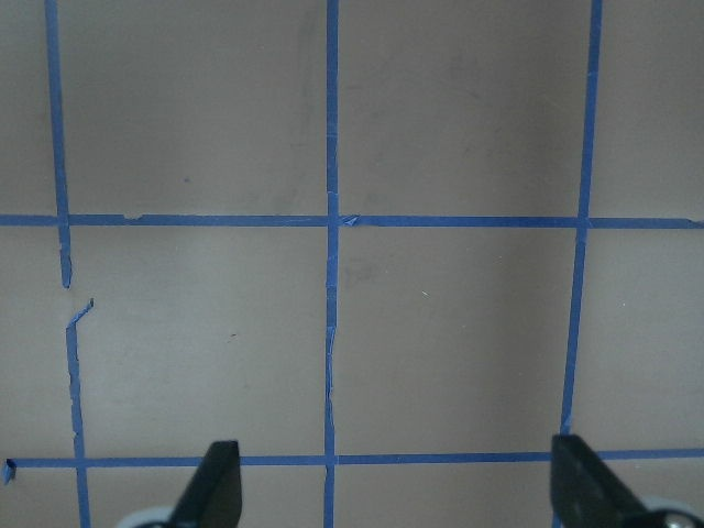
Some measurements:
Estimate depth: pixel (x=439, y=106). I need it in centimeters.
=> 46.2 cm
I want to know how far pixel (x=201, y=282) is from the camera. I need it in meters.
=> 0.475 m
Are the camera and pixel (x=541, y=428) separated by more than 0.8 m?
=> no
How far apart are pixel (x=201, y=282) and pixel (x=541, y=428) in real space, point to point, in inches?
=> 14.3 in
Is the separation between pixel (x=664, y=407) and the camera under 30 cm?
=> no
